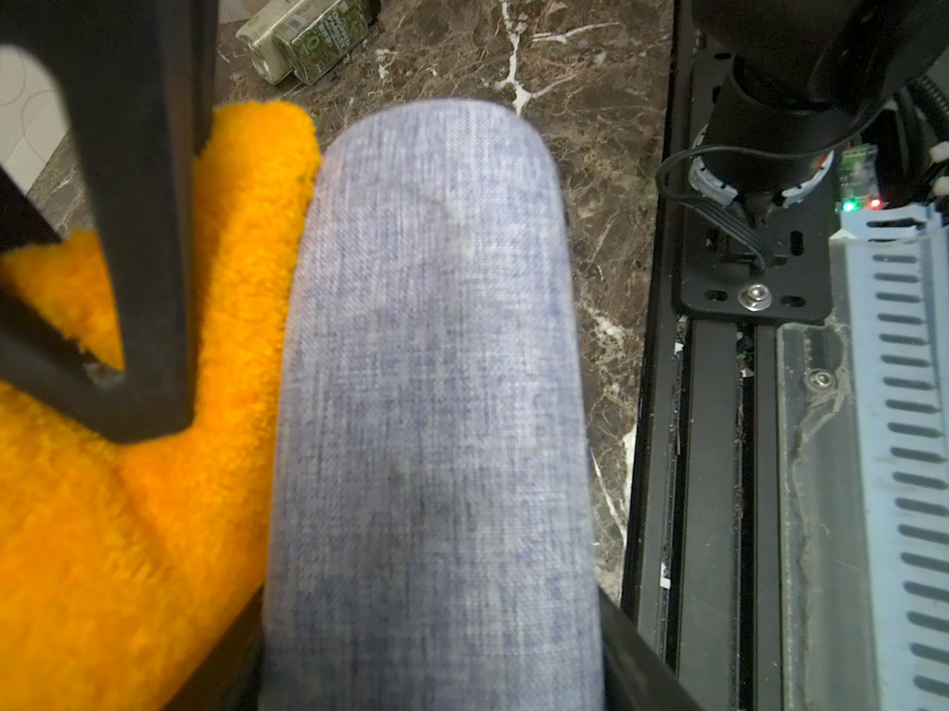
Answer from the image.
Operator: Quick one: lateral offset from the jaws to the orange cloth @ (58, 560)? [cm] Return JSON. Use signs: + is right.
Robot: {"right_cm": -6.1}
